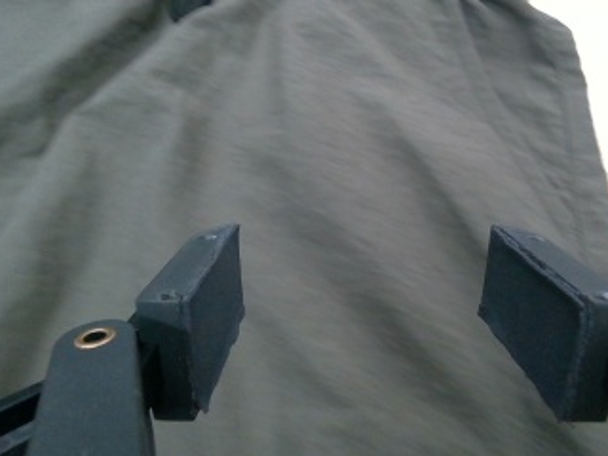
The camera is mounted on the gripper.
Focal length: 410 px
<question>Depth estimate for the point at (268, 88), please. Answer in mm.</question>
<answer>Roughly 219 millimetres.</answer>
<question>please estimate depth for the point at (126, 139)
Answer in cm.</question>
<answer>Roughly 21.1 centimetres.</answer>
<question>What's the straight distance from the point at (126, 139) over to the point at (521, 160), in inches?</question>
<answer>Roughly 7.4 inches.</answer>
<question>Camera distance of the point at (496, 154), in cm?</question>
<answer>Roughly 17.7 centimetres.</answer>
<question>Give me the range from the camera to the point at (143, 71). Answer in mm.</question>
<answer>Roughly 240 millimetres.</answer>
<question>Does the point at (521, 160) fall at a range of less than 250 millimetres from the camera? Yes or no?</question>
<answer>Yes.</answer>
